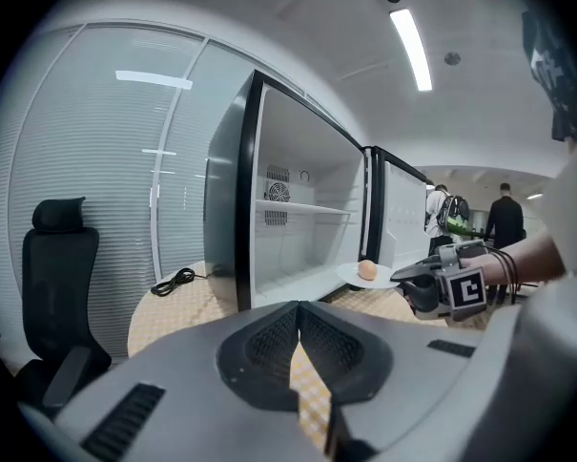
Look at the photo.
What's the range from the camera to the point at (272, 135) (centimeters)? 31.5 cm
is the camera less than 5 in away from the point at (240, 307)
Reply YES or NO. NO
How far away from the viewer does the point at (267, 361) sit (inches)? 2.6 in
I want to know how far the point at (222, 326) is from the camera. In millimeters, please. 69 mm
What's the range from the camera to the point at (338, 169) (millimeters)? 479 mm
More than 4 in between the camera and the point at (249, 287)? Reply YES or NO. YES
